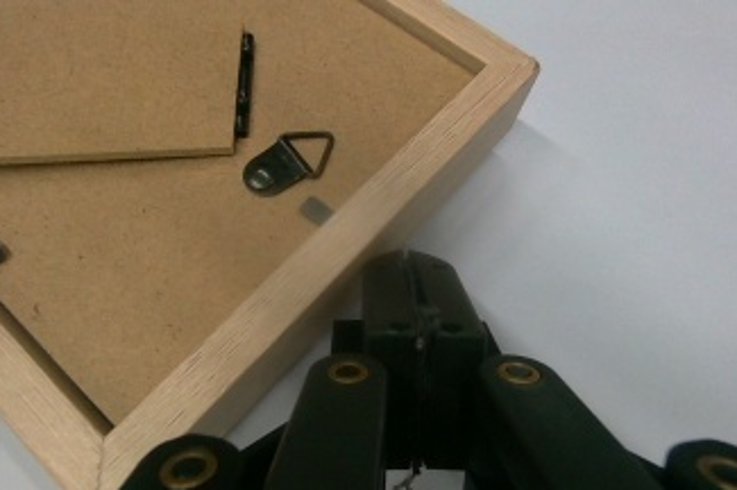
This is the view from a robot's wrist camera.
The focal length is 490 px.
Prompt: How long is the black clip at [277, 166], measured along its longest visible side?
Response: It comes to about 0.8 inches.

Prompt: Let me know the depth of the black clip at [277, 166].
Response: 4.0 inches, roughly.

